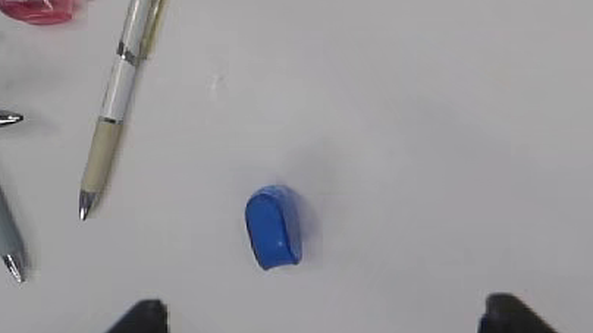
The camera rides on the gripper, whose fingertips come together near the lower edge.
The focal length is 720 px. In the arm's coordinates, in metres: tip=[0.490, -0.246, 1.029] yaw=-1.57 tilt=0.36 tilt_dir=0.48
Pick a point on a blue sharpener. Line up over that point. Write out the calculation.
Blue sharpener: at (273, 228)
Going straight down, the gripper lands at: (392, 167)
Gap right in the picture ~ -0.053 m
Gap up in the picture ~ -0.026 m
Picture right, in the arm's axes = (cos(yaw), sin(yaw)) = (cos(-1.57), sin(-1.57)) = (0.001, -1.000)
Picture up, in the arm's axes = (-sin(yaw), cos(yaw)) = (1.000, 0.001)
Move = gap right * picture right + gap up * picture up = -0.053 * (0.001, -1.000) + (-0.026) * (1.000, 0.001) = (-0.026, 0.053) m
New position = tip + move = (0.490, -0.246) + (-0.026, 0.053) = (0.464, -0.193) m
Length of the move = sqrt((-0.026)**2 + 0.053**2) = 0.059 m
Already lined up (within 0.02 m)? 0.059 >= 0.02, so no
